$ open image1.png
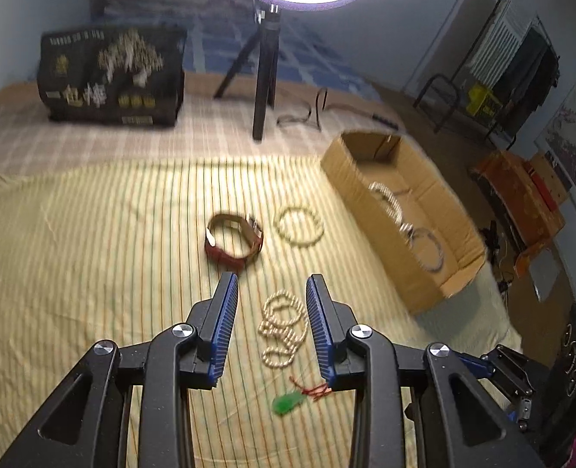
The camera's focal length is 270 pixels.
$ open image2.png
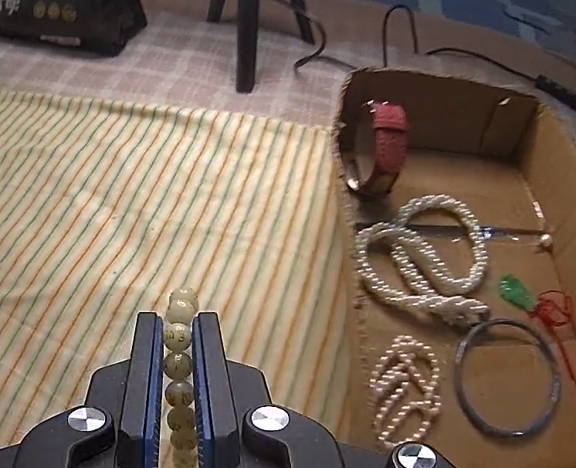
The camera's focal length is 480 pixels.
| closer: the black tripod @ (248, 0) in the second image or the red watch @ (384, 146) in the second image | red watch |
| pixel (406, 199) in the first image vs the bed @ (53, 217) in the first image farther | pixel (406, 199) in the first image |
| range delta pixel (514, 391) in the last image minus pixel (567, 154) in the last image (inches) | -2 |
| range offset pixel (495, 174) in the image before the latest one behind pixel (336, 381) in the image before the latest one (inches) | 47 |
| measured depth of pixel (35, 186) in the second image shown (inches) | 11 |
